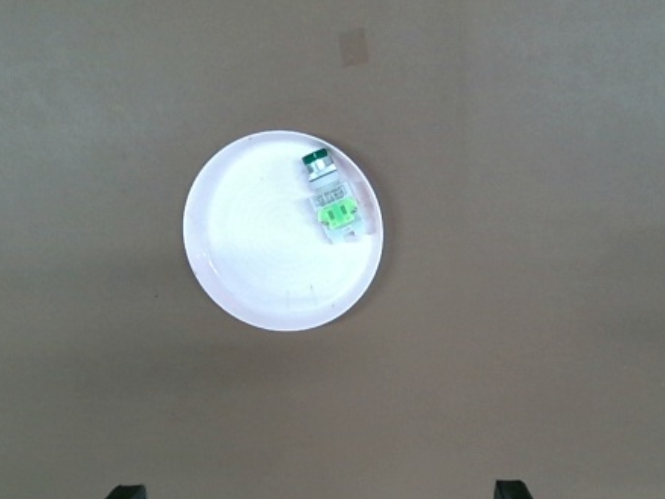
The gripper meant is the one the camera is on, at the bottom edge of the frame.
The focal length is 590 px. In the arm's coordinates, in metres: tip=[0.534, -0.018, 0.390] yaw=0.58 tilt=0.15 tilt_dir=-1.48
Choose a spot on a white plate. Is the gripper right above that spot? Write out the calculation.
White plate: pixel (261, 255)
Going straight down, the gripper lands at: (380, 250)
Error right in the image ~ -0.113 m
Error up in the image ~ -0.007 m
Image right, in the arm's axes = (cos(yaw), sin(yaw)) = (cos(0.58), sin(0.58)) = (0.836, 0.548)
Image up, in the arm's axes = (-sin(yaw), cos(yaw)) = (-0.548, 0.836)
Move = error right * image right + error up * image up = -0.113 * (0.836, 0.548) + (-0.007) * (-0.548, 0.836) = (-0.091, -0.068) m
Goal = tip + move = (0.534, -0.018) + (-0.091, -0.068) = (0.443, -0.086) m
Length of the move = sqrt((-0.091)**2 + (-0.068)**2) = 0.114 m
Lined up (within 0.02 m)? 0.114 >= 0.02, so no
